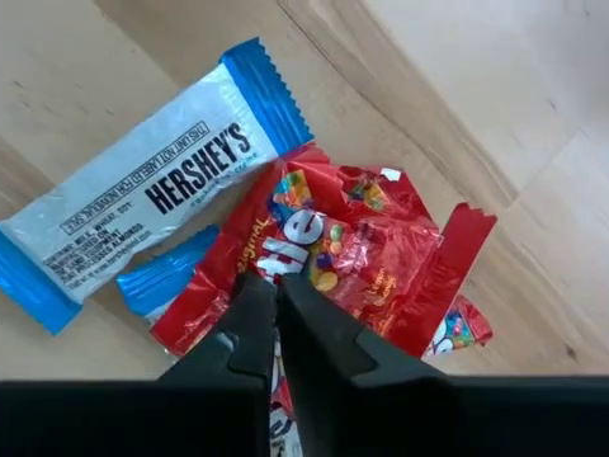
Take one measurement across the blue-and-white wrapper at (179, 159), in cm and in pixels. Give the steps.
Physical size ≈ 9.2 cm
Opposite edges: (5, 291), (283, 82)
Size in pixels = √((283 − 5)² + (291 − 82)²) = 348 px
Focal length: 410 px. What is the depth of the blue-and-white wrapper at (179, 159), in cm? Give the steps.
Depth = focal length × physical size ÷ size in pixels = 410 × 9.2 ÷ 348 = 10.8 cm
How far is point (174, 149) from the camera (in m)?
0.11
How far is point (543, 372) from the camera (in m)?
0.15
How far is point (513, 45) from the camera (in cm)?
13.2
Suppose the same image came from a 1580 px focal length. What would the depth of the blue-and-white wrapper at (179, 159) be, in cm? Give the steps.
Depth = focal length × physical size ÷ size in pixels = 1580 × 9.2 ÷ 348 = 41.8 cm
